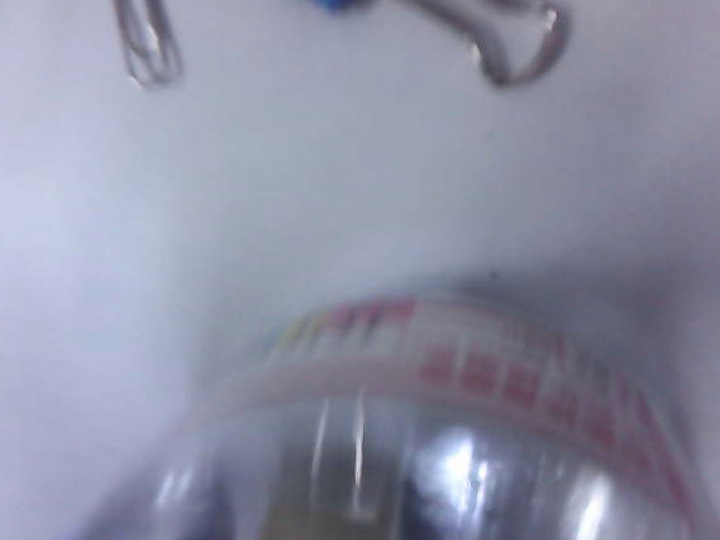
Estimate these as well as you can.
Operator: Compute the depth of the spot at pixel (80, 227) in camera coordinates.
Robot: around 4.7 in
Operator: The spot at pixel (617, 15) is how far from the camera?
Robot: around 3.5 in
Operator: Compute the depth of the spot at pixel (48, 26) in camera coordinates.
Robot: around 4.3 in
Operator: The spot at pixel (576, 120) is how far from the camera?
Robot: around 3.6 in
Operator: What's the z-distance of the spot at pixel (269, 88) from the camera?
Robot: around 4.1 in
